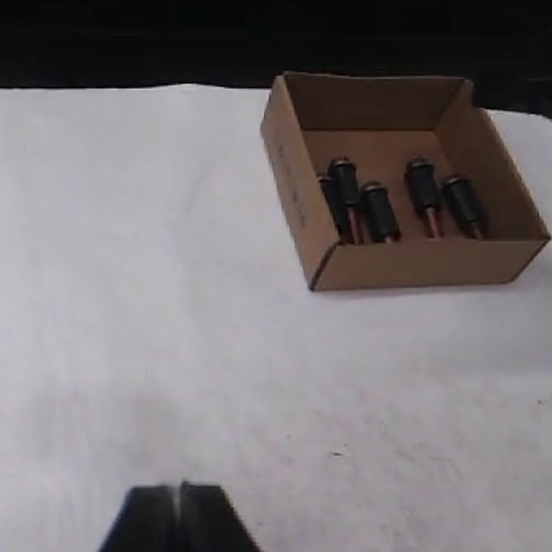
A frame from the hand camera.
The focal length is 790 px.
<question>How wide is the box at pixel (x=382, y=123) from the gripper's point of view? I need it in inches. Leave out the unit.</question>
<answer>6.3</answer>
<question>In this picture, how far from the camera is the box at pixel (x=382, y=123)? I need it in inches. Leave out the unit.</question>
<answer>23.9</answer>
